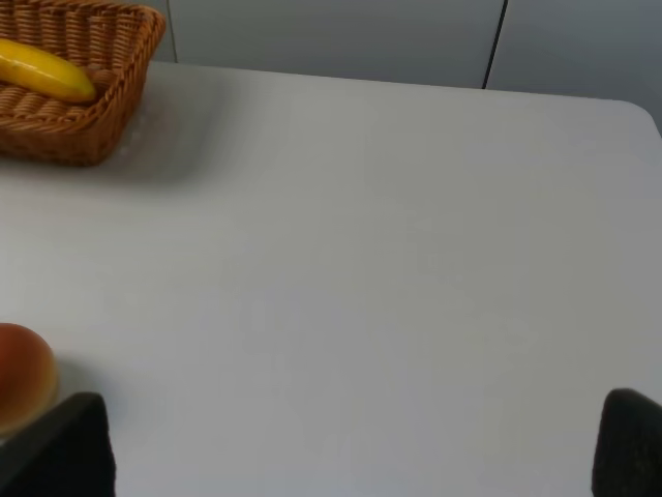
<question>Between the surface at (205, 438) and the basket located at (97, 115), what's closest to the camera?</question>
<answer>the surface at (205, 438)</answer>
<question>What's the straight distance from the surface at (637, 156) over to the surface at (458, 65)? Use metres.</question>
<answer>0.225 m</answer>
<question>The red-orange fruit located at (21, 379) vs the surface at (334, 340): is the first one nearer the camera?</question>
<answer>yes</answer>
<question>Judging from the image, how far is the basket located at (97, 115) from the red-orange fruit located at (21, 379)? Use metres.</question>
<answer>0.223 m</answer>
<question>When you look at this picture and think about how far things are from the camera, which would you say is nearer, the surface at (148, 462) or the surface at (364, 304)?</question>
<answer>the surface at (148, 462)</answer>
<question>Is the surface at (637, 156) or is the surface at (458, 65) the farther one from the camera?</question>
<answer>the surface at (458, 65)</answer>
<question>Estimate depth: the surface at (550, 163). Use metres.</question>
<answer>0.577 m</answer>
